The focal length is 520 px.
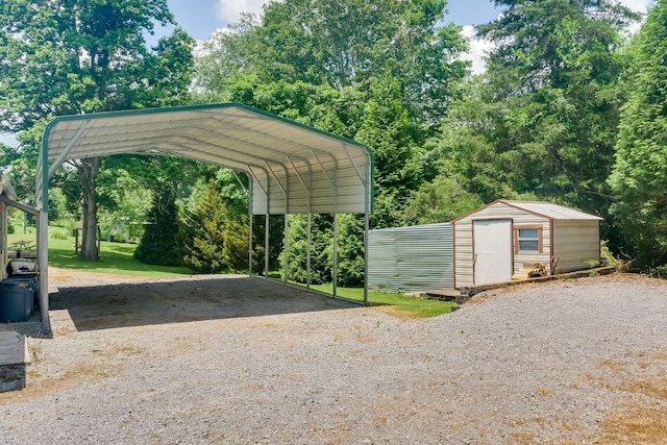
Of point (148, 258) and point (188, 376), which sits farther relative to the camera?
point (148, 258)

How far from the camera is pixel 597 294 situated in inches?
415

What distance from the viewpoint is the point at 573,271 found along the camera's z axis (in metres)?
13.6

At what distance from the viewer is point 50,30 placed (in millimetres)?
22828

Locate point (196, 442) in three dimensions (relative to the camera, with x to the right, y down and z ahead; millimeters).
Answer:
(-1113, 1787, 4223)

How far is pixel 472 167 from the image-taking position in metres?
22.2

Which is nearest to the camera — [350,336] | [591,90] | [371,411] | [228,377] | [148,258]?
[371,411]

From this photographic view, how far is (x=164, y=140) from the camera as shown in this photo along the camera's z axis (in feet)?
44.5

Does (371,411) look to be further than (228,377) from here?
No

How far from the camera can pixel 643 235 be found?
15.5 metres

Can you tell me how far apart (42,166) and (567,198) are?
18893mm

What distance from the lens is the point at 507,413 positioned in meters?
4.80

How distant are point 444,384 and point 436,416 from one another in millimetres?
981

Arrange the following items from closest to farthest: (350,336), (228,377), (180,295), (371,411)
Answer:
(371,411), (228,377), (350,336), (180,295)

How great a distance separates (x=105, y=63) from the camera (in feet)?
78.4

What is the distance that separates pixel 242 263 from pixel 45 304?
1187cm

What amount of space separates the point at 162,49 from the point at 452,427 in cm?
2489

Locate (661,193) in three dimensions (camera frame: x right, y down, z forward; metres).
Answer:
(8.90, -0.79, 14.11)

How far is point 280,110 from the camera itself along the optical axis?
80.4 feet

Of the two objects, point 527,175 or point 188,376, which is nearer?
point 188,376

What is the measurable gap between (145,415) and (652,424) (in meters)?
4.54

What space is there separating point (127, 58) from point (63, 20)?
2.97 meters

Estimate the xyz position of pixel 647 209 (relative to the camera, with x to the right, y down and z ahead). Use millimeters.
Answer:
(9021, -359, 14922)
